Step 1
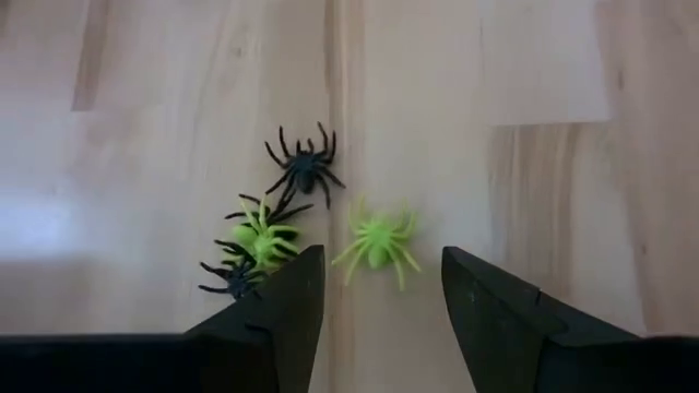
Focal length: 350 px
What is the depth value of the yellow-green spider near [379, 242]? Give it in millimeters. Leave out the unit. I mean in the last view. 122
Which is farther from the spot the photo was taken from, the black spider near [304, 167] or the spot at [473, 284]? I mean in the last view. black spider near [304, 167]
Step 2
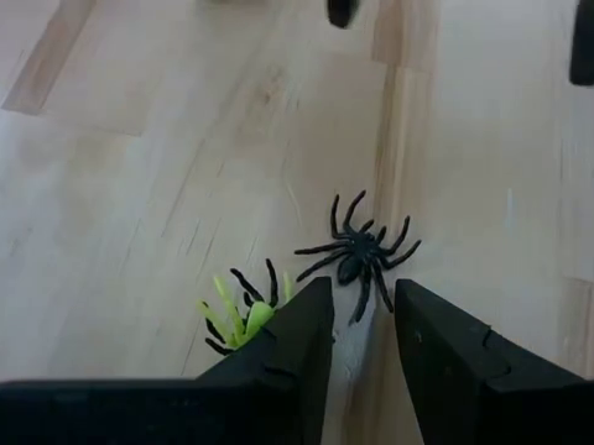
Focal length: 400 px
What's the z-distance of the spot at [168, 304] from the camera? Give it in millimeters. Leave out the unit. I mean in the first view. 130
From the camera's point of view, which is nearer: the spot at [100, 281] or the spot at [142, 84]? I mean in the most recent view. spot at [100, 281]
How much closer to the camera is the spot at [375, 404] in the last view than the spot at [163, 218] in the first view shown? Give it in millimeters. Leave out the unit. 37
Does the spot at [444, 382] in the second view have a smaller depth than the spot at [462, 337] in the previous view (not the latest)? Yes
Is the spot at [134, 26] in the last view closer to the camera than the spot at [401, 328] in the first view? No
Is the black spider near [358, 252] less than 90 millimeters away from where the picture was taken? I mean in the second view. No
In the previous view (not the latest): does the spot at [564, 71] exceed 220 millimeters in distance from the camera No
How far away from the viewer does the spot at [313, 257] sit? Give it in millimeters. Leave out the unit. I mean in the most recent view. 113
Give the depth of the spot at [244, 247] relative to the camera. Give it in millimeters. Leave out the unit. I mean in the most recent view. 114
